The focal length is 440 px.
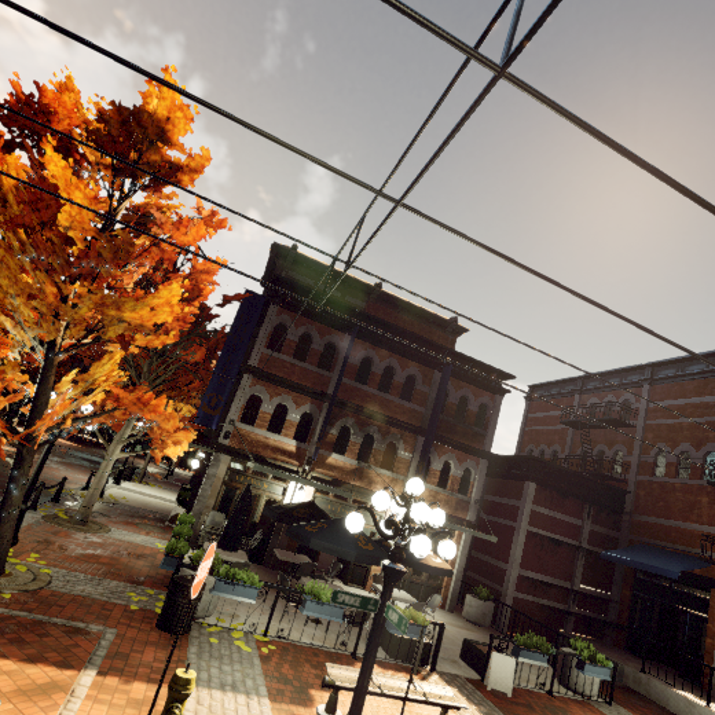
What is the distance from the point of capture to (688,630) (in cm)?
1452

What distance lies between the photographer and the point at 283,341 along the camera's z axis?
16.4 meters

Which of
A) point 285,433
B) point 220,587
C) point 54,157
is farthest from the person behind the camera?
point 285,433

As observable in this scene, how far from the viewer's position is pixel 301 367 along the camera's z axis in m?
16.3

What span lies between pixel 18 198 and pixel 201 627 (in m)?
8.22

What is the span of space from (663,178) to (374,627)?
512 centimetres

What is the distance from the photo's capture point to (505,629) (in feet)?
51.0

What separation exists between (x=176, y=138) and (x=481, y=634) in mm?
16924

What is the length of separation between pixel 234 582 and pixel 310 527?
8.47 ft

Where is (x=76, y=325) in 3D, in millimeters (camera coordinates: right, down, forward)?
(-5239, -566, 8354)

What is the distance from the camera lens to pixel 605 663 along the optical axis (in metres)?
10.5

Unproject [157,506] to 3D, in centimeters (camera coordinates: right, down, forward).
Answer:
(-916, 691, 1991)

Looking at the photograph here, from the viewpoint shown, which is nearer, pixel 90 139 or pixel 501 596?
pixel 90 139

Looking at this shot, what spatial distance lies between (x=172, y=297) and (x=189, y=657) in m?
6.41

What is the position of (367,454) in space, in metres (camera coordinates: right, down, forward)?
(0.41, 3.76, 16.59)

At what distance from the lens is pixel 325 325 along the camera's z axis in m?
16.9

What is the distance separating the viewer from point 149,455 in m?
26.9

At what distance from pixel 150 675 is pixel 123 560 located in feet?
18.6

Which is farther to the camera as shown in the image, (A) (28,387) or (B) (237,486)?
(A) (28,387)

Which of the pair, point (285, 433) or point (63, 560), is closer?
point (63, 560)

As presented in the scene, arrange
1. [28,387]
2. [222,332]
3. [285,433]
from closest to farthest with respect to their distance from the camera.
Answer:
[222,332], [285,433], [28,387]

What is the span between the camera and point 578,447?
22.1 meters

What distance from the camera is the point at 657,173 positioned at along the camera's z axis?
1.88 m
